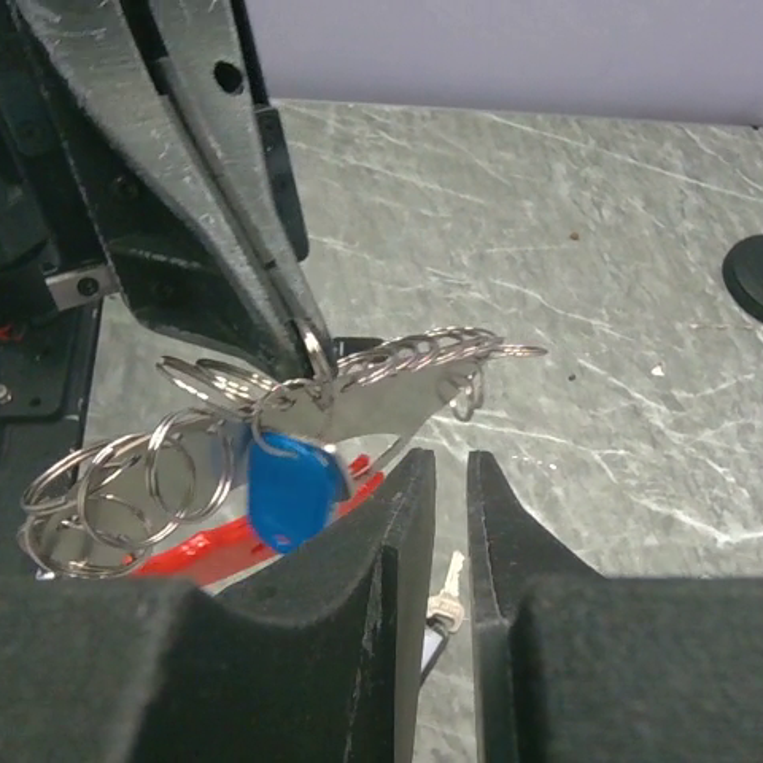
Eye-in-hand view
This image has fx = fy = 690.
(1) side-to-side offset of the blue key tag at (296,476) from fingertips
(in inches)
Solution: left by 1.3
